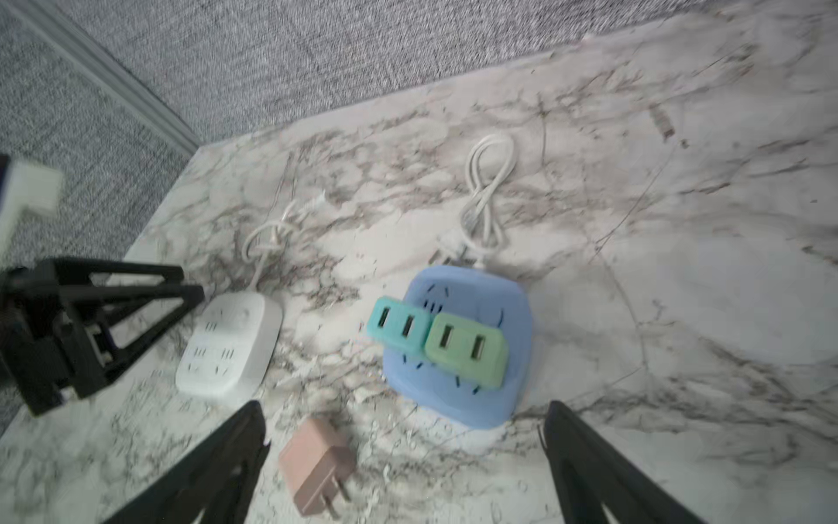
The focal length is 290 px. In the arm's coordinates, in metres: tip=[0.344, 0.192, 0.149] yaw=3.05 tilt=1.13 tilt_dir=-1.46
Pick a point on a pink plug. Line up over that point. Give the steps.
Pink plug: at (315, 463)
Where the gripper would land: (482, 446)
Error right in the image ≈ -0.114 m
Error up in the image ≈ -0.007 m
Image right, in the arm's axes = (cos(yaw), sin(yaw)) = (cos(3.05), sin(3.05)) = (-0.996, 0.091)
Image up, in the arm's axes = (-sin(yaw), cos(yaw)) = (-0.091, -0.996)
Move = error right * image right + error up * image up = -0.114 * (-0.996, 0.091) + (-0.007) * (-0.091, -0.996) = (0.114, -0.003) m
Goal = tip + move = (0.344, 0.192) + (0.114, -0.003) = (0.458, 0.189) m
Length of the move = sqrt(0.114^2 + (-0.003)^2) = 0.114 m
Lined up before moving (within 0.02 m)? 0.114 >= 0.02, so no
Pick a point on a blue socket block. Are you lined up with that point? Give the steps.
Blue socket block: at (453, 398)
Where the gripper would land: (482, 446)
Error right in the image ≈ -0.009 m
Error up in the image ≈ 0.024 m
Image right, in the arm's axes = (cos(yaw), sin(yaw)) = (cos(3.05), sin(3.05)) = (-0.996, 0.091)
Image up, in the arm's axes = (-sin(yaw), cos(yaw)) = (-0.091, -0.996)
Move = error right * image right + error up * image up = -0.009 * (-0.996, 0.091) + 0.024 * (-0.091, -0.996) = (0.007, -0.025) m
Goal = tip + move = (0.344, 0.192) + (0.007, -0.025) = (0.351, 0.167) m
Length of the move = sqrt(0.007^2 + (-0.025)^2) = 0.026 m
Lined up (within 0.02 m)? 0.026 >= 0.02, so no
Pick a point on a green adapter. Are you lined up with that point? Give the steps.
Green adapter: at (467, 349)
Where the gripper would land: (482, 446)
Error right in the image ≈ 0.013 m, after correcting for the viewing angle (in raw pixels, the point is left of the landing spot)
Error up in the image ≈ 0.037 m
Image right, in the arm's axes = (cos(yaw), sin(yaw)) = (cos(3.05), sin(3.05)) = (-0.996, 0.091)
Image up, in the arm's axes = (-sin(yaw), cos(yaw)) = (-0.091, -0.996)
Move = error right * image right + error up * image up = 0.013 * (-0.996, 0.091) + 0.037 * (-0.091, -0.996) = (-0.016, -0.036) m
Goal = tip + move = (0.344, 0.192) + (-0.016, -0.036) = (0.328, 0.156) m
Length of the move = sqrt((-0.016)^2 + (-0.036)^2) = 0.039 m
Lined up (within 0.02 m)? 0.039 >= 0.02, so no
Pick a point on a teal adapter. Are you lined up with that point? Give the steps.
Teal adapter: at (398, 324)
Where the gripper would land: (482, 446)
Error right in the image ≈ -0.028 m
Error up in the image ≈ 0.058 m
Image right, in the arm's axes = (cos(yaw), sin(yaw)) = (cos(3.05), sin(3.05)) = (-0.996, 0.091)
Image up, in the arm's axes = (-sin(yaw), cos(yaw)) = (-0.091, -0.996)
Move = error right * image right + error up * image up = -0.028 * (-0.996, 0.091) + 0.058 * (-0.091, -0.996) = (0.023, -0.060) m
Goal = tip + move = (0.344, 0.192) + (0.023, -0.060) = (0.367, 0.132) m
Length of the move = sqrt(0.023^2 + (-0.060)^2) = 0.064 m
Lined up (within 0.02 m)? 0.064 >= 0.02, so no
